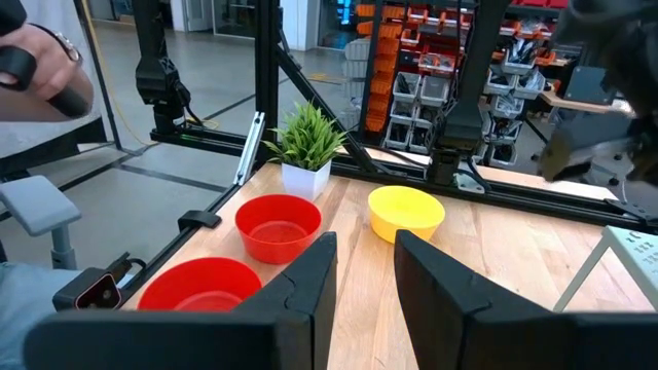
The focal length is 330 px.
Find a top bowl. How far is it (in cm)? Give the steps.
Position in the image: (405, 210)
Opposite edges: (370, 216), (444, 209)
Span in pixels = √((444 - 370)² + (216 - 209)²) = 74 px
Real span ≈ 11.6 cm
Depth = focal length · real span / span in pixels = 330 · 11.6 / 74 = 51.7 cm
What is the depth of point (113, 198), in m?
1.868
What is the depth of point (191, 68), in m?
4.122
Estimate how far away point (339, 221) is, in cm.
54.3
